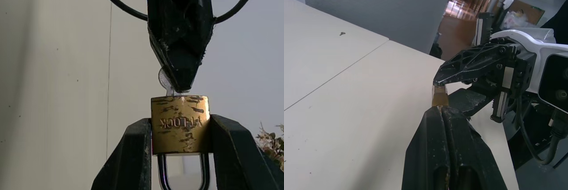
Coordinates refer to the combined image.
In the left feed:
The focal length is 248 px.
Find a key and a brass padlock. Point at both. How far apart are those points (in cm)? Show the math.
Key: at (163, 79), depth ≈ 10.7 cm
Brass padlock: at (180, 124), depth ≈ 9.5 cm
Offset in the image plane ≈ 1.9 cm
Depth offset = 10.7 − 9.5 = 1.2 cm
Distance = √(offset in the image plane² + depth offset²) = √(1.9² + 1.2²) = 2.2 cm
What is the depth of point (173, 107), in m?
0.097
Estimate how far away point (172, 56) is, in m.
0.097
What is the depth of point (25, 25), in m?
0.253
